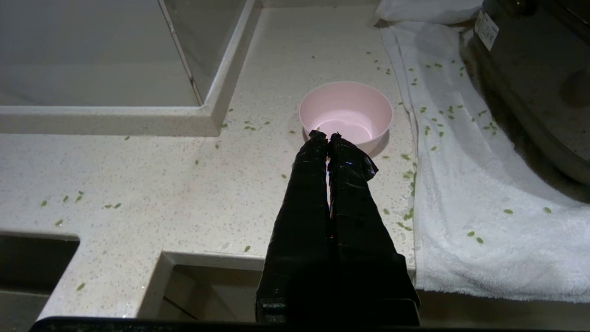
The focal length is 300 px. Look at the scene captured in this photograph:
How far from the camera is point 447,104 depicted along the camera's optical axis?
40.4 cm

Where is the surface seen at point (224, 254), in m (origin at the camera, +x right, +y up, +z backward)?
(-0.068, -0.082, -0.293)

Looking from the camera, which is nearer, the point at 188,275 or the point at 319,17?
the point at 188,275

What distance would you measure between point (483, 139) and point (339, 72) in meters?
0.21

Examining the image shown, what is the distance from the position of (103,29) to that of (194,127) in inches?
4.99

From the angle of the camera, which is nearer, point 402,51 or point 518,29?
point 518,29

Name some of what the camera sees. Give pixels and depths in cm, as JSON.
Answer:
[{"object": "bowl", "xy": [345, 108], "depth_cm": 39.1}]

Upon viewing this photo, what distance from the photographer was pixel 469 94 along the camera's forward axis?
0.41 meters

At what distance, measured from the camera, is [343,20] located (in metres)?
0.54

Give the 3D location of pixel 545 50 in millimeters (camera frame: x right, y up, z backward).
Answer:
(243, 116, -289)

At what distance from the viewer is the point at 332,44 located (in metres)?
0.50

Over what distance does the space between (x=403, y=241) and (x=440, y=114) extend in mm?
192

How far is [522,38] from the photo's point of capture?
0.32 m

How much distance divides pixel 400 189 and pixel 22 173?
1.524 feet

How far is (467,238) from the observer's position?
29.6 cm

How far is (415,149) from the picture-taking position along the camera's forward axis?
1.197 ft

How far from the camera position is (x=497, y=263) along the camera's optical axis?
0.921ft

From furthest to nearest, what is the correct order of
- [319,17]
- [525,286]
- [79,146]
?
1. [319,17]
2. [79,146]
3. [525,286]
